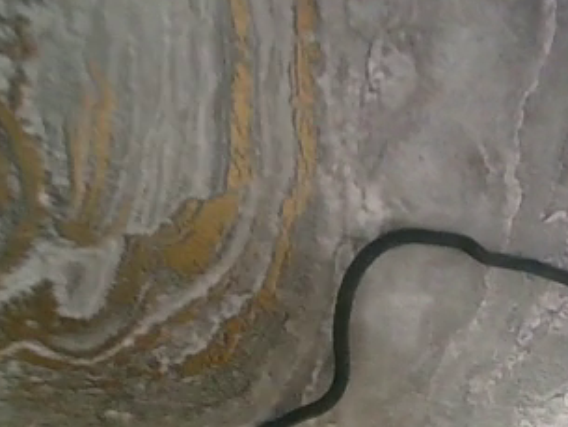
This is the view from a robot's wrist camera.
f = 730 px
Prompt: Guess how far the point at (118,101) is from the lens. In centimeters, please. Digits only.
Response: 7.0

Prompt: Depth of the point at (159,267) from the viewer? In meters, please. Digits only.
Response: 0.076

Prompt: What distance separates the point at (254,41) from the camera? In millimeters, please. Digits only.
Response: 74

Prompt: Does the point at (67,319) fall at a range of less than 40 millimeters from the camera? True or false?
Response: false

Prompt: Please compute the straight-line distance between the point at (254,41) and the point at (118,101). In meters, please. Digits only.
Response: 0.014

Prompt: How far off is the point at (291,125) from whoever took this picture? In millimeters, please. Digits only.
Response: 77

